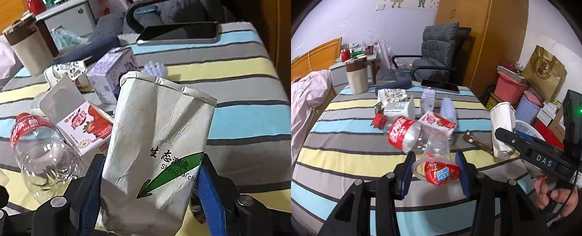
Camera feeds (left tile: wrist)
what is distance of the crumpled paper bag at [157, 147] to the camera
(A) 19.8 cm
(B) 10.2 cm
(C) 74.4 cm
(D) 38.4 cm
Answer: B
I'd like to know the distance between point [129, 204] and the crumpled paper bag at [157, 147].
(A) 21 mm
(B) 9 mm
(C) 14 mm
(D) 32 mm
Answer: D
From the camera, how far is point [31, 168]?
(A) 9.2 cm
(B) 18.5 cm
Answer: B
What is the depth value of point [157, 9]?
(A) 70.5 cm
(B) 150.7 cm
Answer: A
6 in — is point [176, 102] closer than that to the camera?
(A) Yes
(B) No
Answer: A
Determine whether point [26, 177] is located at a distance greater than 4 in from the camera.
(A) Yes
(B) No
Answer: A
